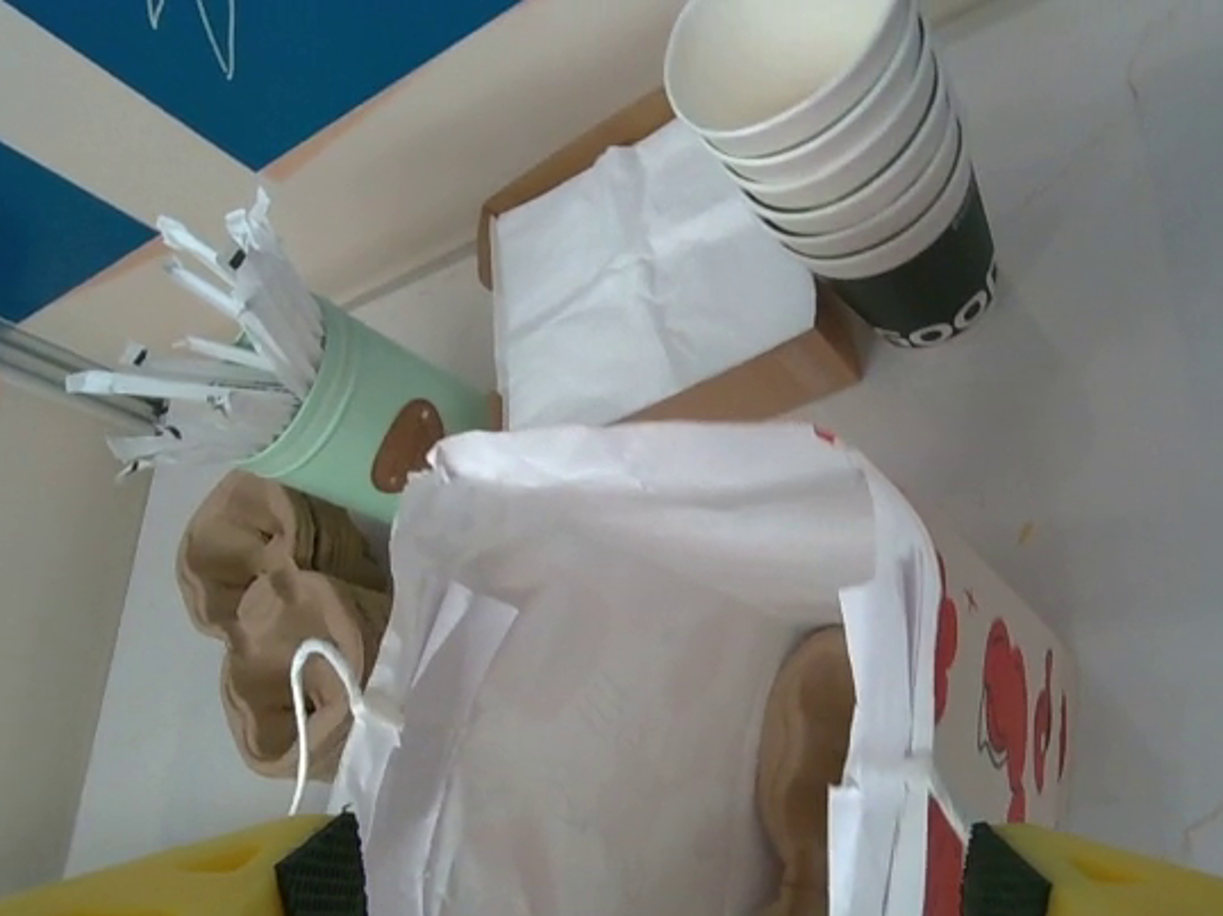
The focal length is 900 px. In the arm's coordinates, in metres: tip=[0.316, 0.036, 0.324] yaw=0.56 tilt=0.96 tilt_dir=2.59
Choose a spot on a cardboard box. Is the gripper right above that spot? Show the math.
Cardboard box: at (819, 360)
Where the gripper would land: (882, 868)
Error right in the image ≈ -0.084 m
Error up in the image ≈ 0.238 m
Image right, in the arm's axes = (cos(yaw), sin(yaw)) = (cos(0.56), sin(0.56)) = (0.847, 0.531)
Image up, in the arm's axes = (-sin(yaw), cos(yaw)) = (-0.531, 0.847)
Move = error right * image right + error up * image up = -0.084 * (0.847, 0.531) + 0.238 * (-0.531, 0.847) = (-0.198, 0.157) m
Goal = tip + move = (0.316, 0.036) + (-0.198, 0.157) = (0.118, 0.193) m
Length of the move = sqrt((-0.198)^2 + 0.157^2) = 0.253 m
Lined up (within 0.02 m)? 0.253 >= 0.02, so no
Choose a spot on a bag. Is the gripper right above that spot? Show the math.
Bag: at (605, 592)
Where the gripper would land: (882, 868)
Error right in the image ≈ -0.110 m
Error up in the image ≈ 0.086 m
Image right, in the arm's axes = (cos(yaw), sin(yaw)) = (cos(0.56), sin(0.56)) = (0.847, 0.531)
Image up, in the arm's axes = (-sin(yaw), cos(yaw)) = (-0.531, 0.847)
Move = error right * image right + error up * image up = -0.110 * (0.847, 0.531) + 0.086 * (-0.531, 0.847) = (-0.139, 0.014) m
Goal = tip + move = (0.316, 0.036) + (-0.139, 0.014) = (0.177, 0.050) m
Length of the move = sqrt((-0.139)^2 + 0.014^2) = 0.140 m
Lined up (within 0.02 m)? 0.140 >= 0.02, so no
